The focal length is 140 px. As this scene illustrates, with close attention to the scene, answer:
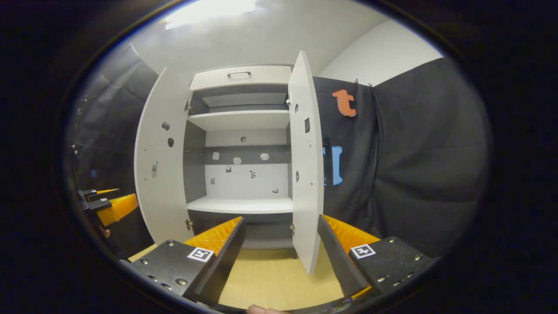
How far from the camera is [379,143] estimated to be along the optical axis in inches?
36.50

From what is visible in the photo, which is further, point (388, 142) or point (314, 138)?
point (388, 142)

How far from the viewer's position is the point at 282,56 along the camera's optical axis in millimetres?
1660

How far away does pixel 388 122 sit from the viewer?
82.5 cm

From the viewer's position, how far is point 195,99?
54.9 cm

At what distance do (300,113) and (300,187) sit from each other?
10.32 inches

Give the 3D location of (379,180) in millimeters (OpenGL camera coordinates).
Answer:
(800, -182, -909)

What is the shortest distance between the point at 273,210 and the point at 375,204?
931 mm

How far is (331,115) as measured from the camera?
94.8 cm

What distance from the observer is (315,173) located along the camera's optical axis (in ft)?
0.984

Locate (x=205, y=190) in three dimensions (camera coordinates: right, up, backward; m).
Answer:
(-0.467, -0.217, -0.775)

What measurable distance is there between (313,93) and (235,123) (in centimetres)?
49.1

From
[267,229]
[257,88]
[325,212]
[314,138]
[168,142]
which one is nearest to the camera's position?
[314,138]

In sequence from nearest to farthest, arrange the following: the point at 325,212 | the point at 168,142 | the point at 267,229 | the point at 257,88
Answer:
the point at 168,142, the point at 257,88, the point at 267,229, the point at 325,212

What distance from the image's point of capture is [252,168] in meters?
0.832

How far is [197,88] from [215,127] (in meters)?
0.290

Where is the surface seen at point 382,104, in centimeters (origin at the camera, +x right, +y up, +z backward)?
(87.5, 54.5, -87.0)

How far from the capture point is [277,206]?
619mm

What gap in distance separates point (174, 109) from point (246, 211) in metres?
0.570

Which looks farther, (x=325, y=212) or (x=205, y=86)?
(x=325, y=212)

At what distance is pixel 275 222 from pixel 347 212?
597 millimetres

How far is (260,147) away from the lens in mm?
840

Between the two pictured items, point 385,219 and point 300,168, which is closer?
point 300,168
